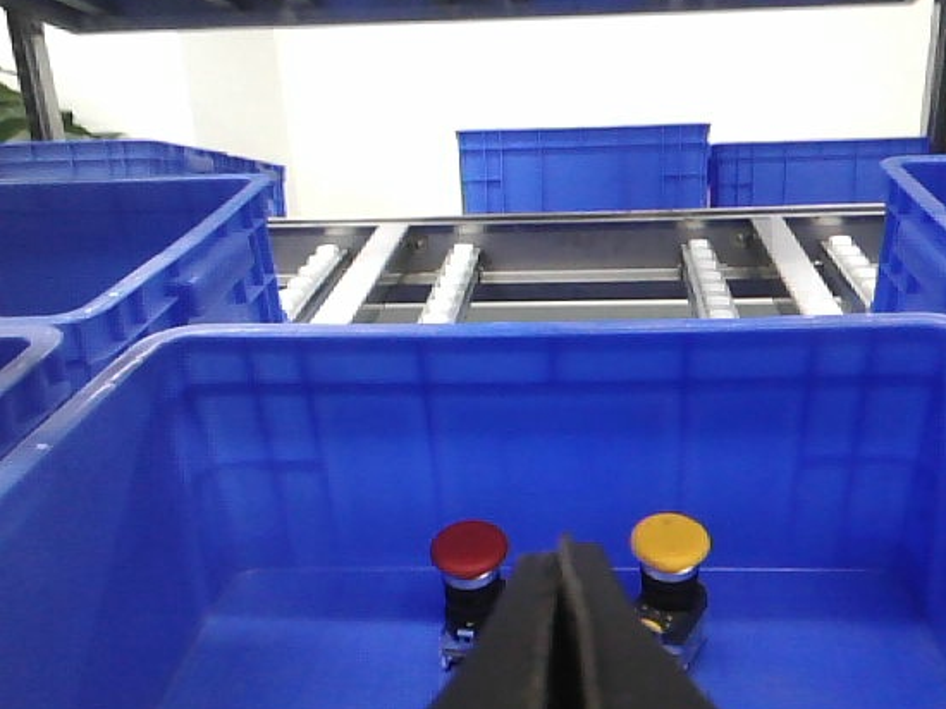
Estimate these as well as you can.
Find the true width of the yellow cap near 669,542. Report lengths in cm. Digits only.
3.7
